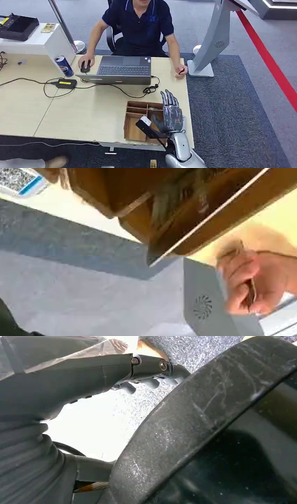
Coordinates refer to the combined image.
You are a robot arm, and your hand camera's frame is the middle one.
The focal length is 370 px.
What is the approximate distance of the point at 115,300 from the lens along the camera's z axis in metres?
2.341

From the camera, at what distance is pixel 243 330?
124.8cm

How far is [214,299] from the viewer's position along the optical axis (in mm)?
1312

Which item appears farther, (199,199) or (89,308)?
(89,308)

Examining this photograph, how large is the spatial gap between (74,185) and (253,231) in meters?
0.336

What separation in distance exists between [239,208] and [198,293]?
1235 mm

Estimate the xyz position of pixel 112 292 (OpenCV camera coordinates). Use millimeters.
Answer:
(-202, 244, 2232)

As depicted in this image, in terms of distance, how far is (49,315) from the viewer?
231.4 cm

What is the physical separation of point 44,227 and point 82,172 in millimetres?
1449

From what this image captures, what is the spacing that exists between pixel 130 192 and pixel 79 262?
171.9cm

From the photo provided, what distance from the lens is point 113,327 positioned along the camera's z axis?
9.013ft

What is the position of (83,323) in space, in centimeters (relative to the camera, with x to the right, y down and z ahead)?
(-41.8, 48.5, 254.7)

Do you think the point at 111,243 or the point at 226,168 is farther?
the point at 111,243

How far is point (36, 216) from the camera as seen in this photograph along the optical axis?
1.507 metres

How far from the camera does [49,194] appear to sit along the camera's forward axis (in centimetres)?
32.4

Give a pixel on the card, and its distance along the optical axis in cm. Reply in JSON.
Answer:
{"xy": [209, 186], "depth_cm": 12.7}

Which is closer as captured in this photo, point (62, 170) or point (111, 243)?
point (62, 170)

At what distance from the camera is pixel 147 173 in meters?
0.160
